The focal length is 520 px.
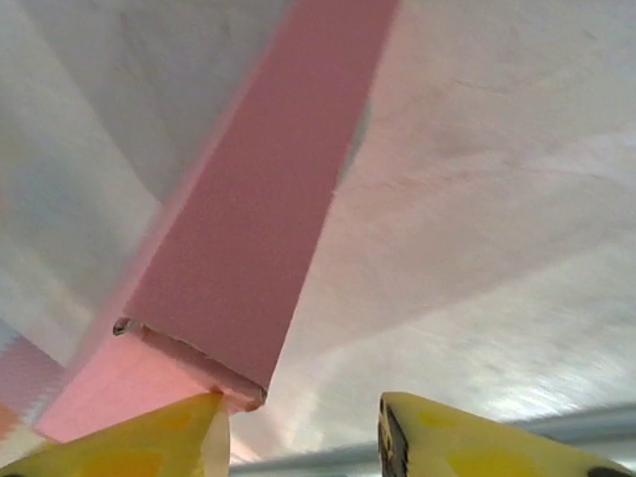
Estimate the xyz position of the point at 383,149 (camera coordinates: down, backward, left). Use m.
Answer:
(-0.035, -0.202, -0.025)

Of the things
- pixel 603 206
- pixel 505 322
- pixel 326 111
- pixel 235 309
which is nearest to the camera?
pixel 235 309

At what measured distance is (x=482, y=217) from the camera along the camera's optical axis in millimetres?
203

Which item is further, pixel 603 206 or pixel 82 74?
pixel 82 74

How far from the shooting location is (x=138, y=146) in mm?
274

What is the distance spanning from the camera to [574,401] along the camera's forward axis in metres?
0.253

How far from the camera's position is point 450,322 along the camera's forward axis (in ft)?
0.839

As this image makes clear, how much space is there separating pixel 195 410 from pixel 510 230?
15.5 centimetres

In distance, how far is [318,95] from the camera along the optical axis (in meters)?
0.120

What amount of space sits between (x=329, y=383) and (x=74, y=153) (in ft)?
0.738

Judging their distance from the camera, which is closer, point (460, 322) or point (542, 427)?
point (460, 322)

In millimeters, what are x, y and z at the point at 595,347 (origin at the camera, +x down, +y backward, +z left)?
(46, -223, -117)

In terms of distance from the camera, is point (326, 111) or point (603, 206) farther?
point (603, 206)

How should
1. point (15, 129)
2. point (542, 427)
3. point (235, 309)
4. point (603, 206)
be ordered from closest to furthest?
point (235, 309) < point (603, 206) < point (542, 427) < point (15, 129)

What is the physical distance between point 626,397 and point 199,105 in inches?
9.12

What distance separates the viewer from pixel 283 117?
4.40 inches

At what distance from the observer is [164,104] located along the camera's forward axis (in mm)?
242

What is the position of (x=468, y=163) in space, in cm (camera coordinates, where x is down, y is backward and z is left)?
(-2.7, -18.9, -5.4)

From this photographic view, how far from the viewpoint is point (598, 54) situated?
0.477ft

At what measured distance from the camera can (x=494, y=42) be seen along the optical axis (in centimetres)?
15.6

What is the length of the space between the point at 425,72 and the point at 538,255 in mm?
85

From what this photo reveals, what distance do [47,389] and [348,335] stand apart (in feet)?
2.040
